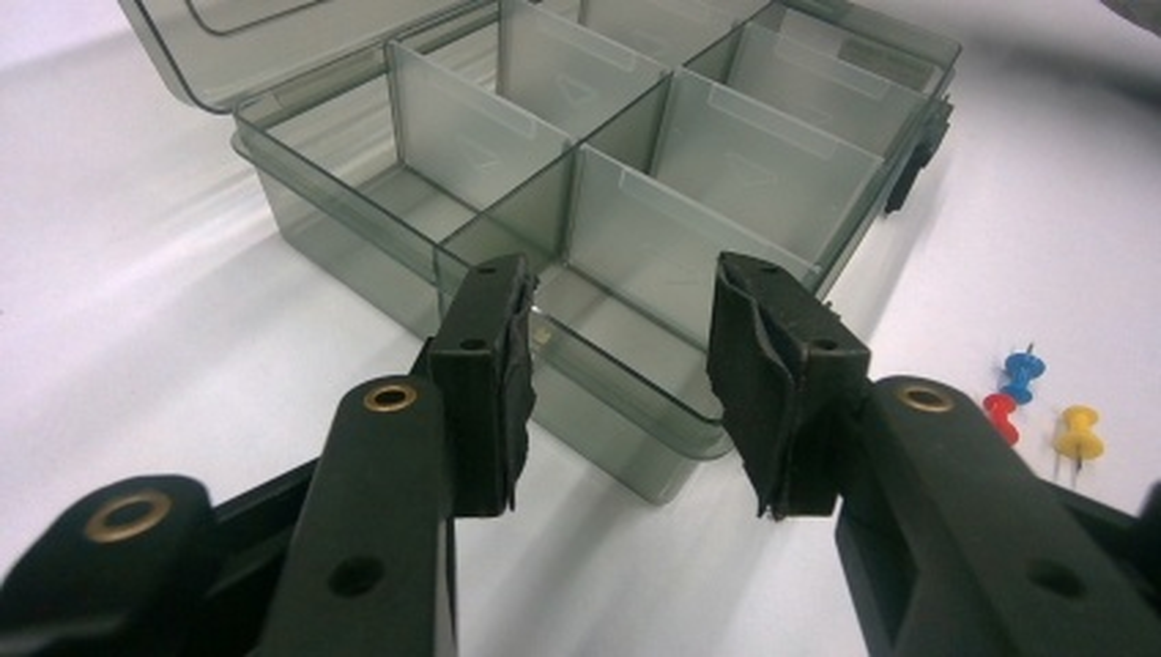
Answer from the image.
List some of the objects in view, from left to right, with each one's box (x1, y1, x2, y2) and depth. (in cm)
- clear plastic compartment box: [120, 0, 958, 504], 18.4 cm
- red push pin: [983, 394, 1019, 446], 15.3 cm
- blue push pin: [999, 345, 1046, 405], 16.2 cm
- yellow push pin: [1054, 405, 1103, 487], 14.9 cm

